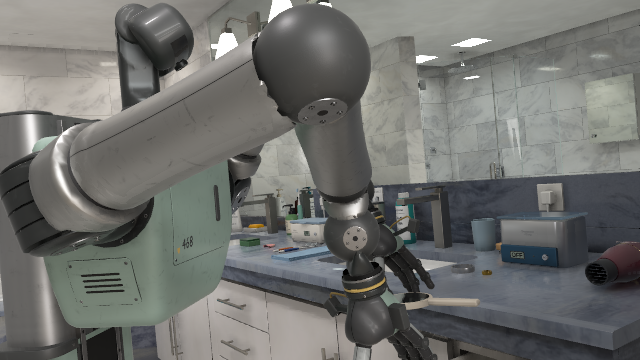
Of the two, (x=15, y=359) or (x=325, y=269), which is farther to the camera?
(x=325, y=269)

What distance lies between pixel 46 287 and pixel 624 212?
1.421 meters

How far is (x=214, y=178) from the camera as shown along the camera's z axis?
0.883 meters

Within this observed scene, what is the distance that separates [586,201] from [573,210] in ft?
0.164

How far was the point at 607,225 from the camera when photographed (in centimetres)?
149.9

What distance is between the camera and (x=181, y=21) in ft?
2.546

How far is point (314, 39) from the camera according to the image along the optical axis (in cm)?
39.9

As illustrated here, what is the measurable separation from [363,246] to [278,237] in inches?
80.25

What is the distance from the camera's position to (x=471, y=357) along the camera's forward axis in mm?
1226

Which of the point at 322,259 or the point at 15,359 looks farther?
the point at 322,259

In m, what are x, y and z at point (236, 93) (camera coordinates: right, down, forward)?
(-0.068, -0.071, 0.431)

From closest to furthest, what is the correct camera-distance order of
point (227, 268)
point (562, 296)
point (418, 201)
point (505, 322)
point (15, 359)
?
point (15, 359) < point (505, 322) < point (562, 296) < point (418, 201) < point (227, 268)

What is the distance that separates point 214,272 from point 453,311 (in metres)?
0.540

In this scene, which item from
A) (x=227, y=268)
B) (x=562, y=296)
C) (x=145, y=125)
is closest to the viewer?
(x=145, y=125)

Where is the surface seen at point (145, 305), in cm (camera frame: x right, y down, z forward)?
(-23.5, 16.9, 71.1)

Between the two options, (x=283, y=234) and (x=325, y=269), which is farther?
(x=283, y=234)

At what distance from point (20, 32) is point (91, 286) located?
3.631m

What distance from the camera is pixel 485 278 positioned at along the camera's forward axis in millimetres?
1327

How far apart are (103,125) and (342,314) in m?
1.195

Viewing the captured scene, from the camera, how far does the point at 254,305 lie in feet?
6.774

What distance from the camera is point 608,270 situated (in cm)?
109.4

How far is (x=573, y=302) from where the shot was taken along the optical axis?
3.423ft

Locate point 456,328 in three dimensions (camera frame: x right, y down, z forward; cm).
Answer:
(29.8, 32.4, 115.0)
